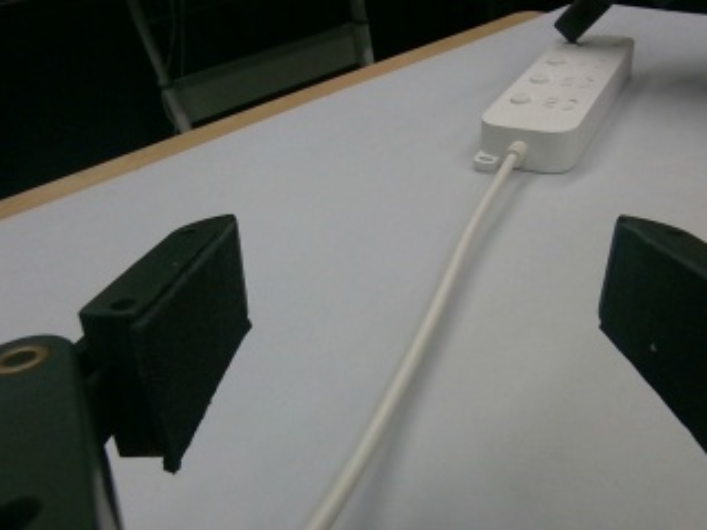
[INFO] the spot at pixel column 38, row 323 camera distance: 29 cm
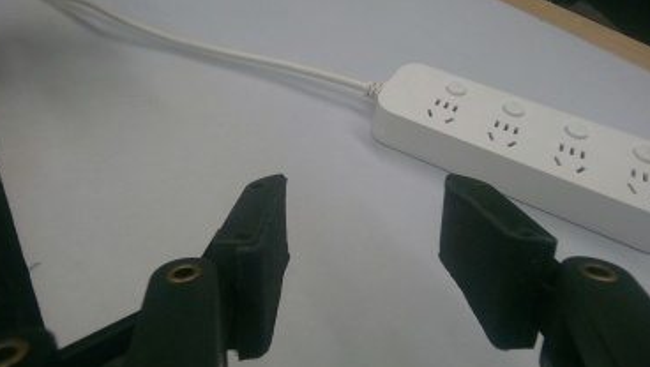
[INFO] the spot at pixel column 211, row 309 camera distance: 6 cm
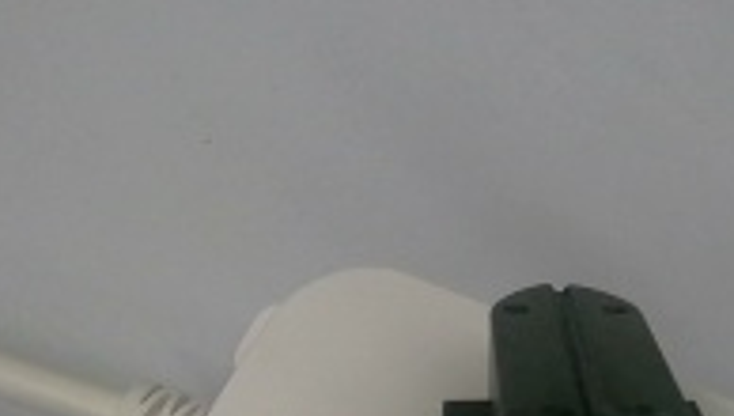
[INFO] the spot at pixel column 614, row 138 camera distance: 17 cm
